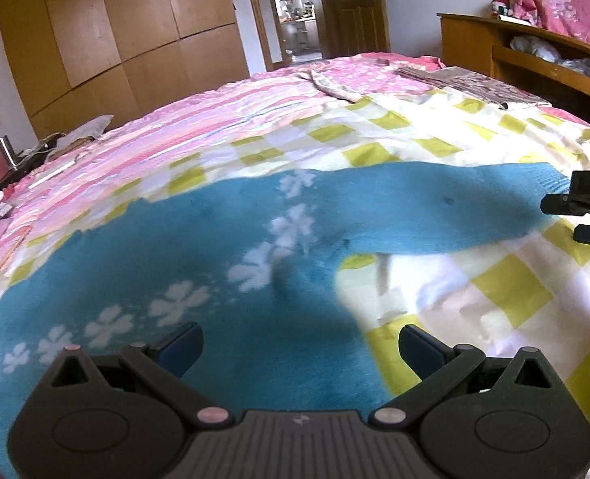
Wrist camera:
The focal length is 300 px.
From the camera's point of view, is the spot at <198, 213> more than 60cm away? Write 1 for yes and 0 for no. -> 0
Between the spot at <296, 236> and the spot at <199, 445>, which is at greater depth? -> the spot at <296, 236>
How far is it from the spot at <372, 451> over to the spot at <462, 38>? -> 161.8cm
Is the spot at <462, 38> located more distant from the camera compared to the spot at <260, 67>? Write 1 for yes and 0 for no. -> 0
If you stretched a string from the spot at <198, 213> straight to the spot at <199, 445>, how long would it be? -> 26.9cm
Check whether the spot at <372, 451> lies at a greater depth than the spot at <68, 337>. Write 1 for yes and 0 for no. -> 0
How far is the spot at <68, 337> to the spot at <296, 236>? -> 22.8cm
